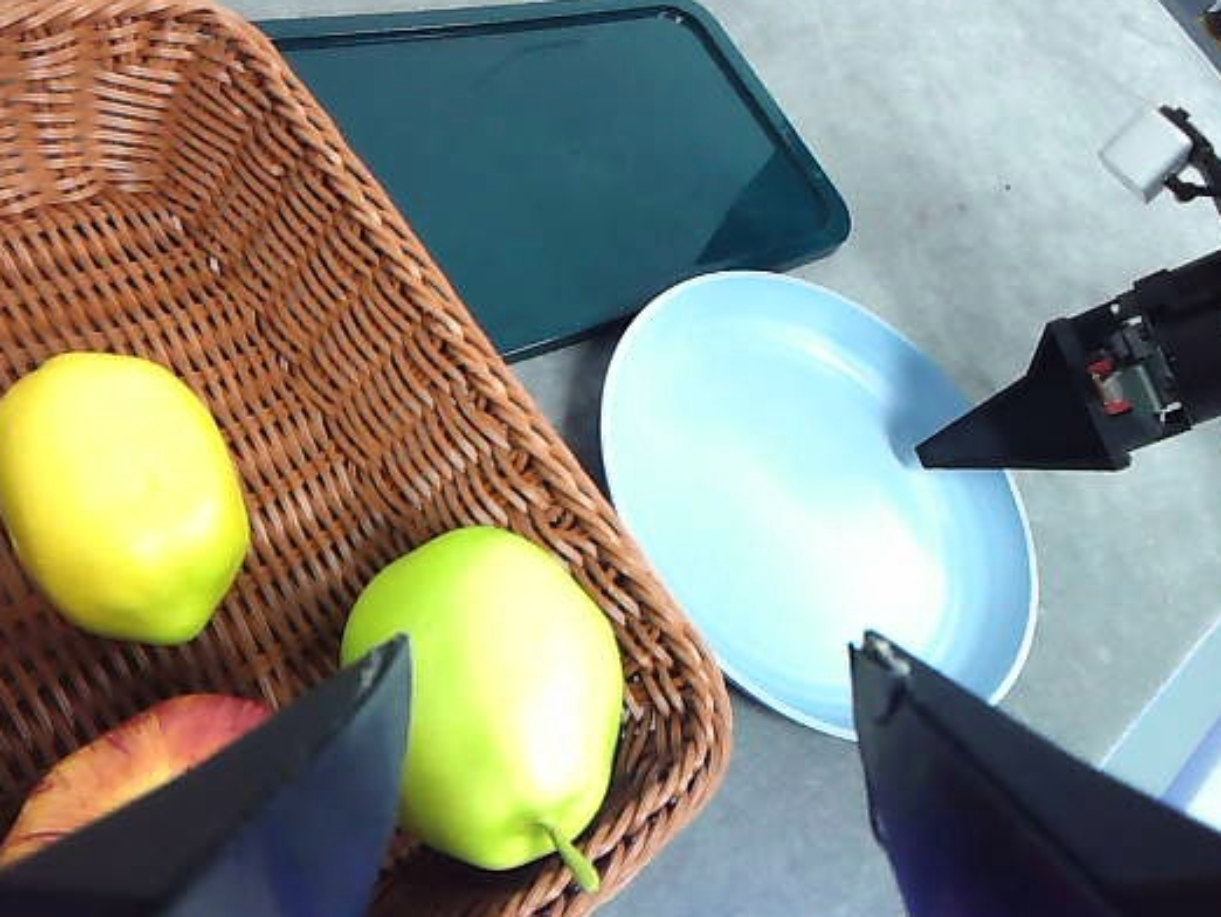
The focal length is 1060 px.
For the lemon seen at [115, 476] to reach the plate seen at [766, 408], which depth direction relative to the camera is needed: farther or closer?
Farther.
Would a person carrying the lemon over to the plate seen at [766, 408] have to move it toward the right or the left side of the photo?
Right.
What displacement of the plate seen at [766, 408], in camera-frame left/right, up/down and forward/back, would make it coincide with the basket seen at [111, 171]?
Left by 22.5 cm, up by 7.2 cm, back by 10.4 cm.
